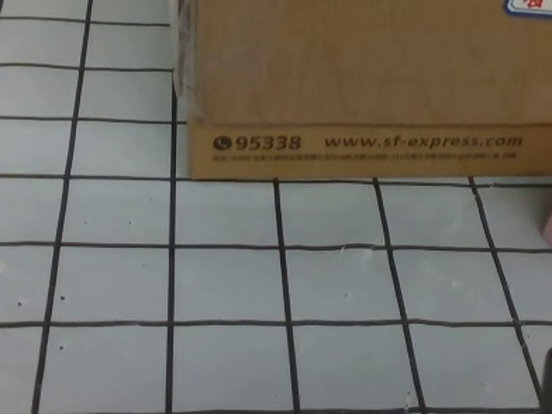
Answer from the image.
> Using depth, how far is the surface at (511, 73) from the surface at (480, 137) in centimeters?
roughly 4.1 centimetres
> camera to the surface at (354, 392) distance pls
Measure in centimeters.
roughly 33.6 centimetres
> camera to the surface at (302, 62) distance pls
Measure in centimeters.
roughly 34.9 centimetres
> Length of the straight line joining the surface at (86, 79) and the surface at (354, 392) in centimeters?
roughly 22.2 centimetres
> distance camera the surface at (480, 137)
Measure in centimeters.
roughly 39.6 centimetres
> How far from the camera would you say the surface at (511, 73) is in centimeters?
roughly 36.3 centimetres
> Tell me the distance from the viewpoint to the surface at (86, 79). Measure in centimeters.
roughly 44.8 centimetres
> does the surface at (73, 411) sit closer to the lens than the surface at (303, 124) does
yep
